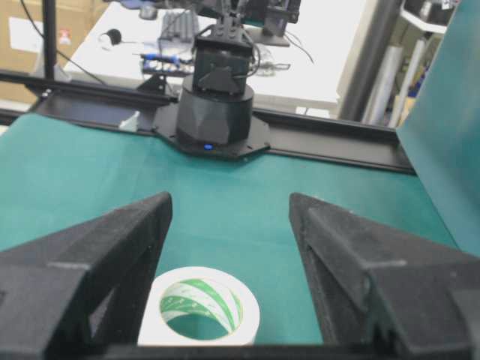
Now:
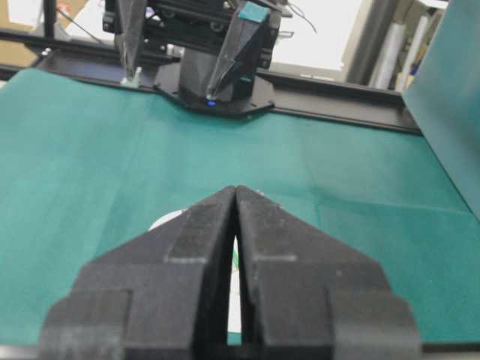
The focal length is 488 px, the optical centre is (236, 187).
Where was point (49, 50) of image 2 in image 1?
[49, 91]
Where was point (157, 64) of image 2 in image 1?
[155, 106]
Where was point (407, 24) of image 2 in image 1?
[404, 47]
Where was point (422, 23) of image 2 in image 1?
[418, 48]
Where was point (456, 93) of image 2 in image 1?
[448, 135]
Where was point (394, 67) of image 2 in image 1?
[391, 89]
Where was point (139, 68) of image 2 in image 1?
[138, 110]
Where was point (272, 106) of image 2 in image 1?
[268, 147]
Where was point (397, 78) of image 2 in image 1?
[395, 100]
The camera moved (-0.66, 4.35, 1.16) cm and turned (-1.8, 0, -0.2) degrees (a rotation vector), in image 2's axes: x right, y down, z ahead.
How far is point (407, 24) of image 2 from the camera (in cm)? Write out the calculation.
Match in image 1: (404, 47)
Lens distortion: small
Without the rotation = (404, 47) rotated by (1.8, 0, 0.2) degrees = (406, 31)
Parallax in y = 31 - 24 = 7 px, too small to triangulate
Depth: about 343.6 cm
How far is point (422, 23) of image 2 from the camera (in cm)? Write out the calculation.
Match in image 1: (418, 48)
Lens distortion: small
Without the rotation = (418, 48) rotated by (1.8, 0, 0.2) degrees = (420, 32)
Parallax in y = 32 - 23 = 9 px, too small to triangulate
Depth: about 302.4 cm
